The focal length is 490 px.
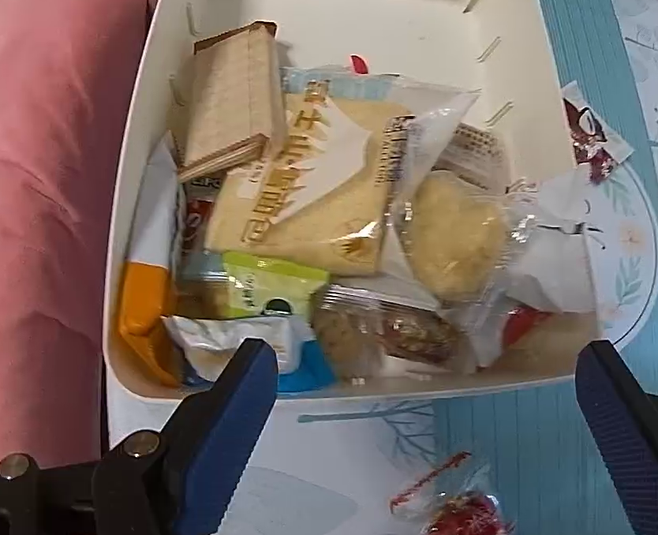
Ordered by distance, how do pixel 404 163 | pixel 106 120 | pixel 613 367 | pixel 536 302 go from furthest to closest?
pixel 106 120, pixel 404 163, pixel 536 302, pixel 613 367

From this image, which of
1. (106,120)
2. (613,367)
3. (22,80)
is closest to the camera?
(613,367)

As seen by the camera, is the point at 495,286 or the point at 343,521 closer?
the point at 495,286

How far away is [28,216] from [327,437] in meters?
0.360

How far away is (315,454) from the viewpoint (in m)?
0.282

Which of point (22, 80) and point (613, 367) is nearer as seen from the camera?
point (613, 367)

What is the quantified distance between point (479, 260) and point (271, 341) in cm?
9.9

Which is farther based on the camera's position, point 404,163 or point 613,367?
point 404,163

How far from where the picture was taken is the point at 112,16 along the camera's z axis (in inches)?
18.38

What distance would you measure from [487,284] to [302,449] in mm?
153

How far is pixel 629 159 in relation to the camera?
361mm

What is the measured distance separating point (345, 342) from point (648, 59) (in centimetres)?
43.3

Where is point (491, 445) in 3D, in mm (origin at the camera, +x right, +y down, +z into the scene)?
(104, 121, 296)

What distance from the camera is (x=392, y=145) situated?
0.249 metres

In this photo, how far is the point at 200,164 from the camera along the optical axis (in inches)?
10.00

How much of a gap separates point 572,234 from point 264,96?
0.598 feet

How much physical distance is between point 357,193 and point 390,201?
0.68 inches

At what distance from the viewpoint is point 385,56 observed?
342 mm

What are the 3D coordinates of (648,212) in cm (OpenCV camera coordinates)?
(27.4, -4.4, 35.3)

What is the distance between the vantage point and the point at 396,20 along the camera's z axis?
1.151 ft

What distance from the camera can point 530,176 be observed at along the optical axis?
11.44 inches

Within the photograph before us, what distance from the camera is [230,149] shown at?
9.89 inches

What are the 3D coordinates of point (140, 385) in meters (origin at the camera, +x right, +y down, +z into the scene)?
(-0.084, 0.052, 0.199)
